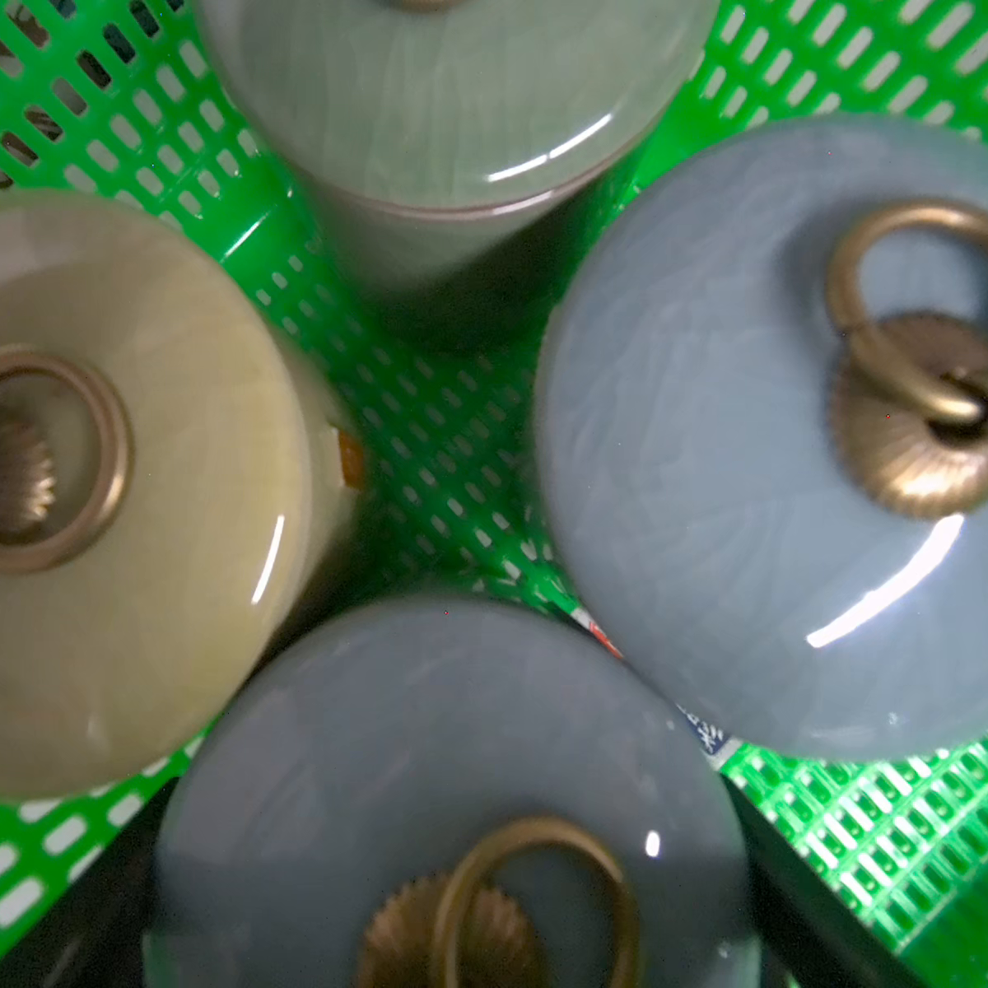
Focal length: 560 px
(1) Do you need to move left to be aligned with the basket seen at (949, 855)?
Solution: no
(2) To get the tool pointing straight at the blue-grey tea canister seen at (435, 743), which way do I go and by how much?
Solution: left: 0.1 cm, up: 3.3 cm
(3) Robot, how far forward along the gripper's axis is the basket seen at (949, 855) from your fingertips?
Solution: 2.7 cm
(4) How far vertically does the basket seen at (949, 855) sit from the gripper's forward line, in the gripper's own frame?
Solution: down: 6.1 cm
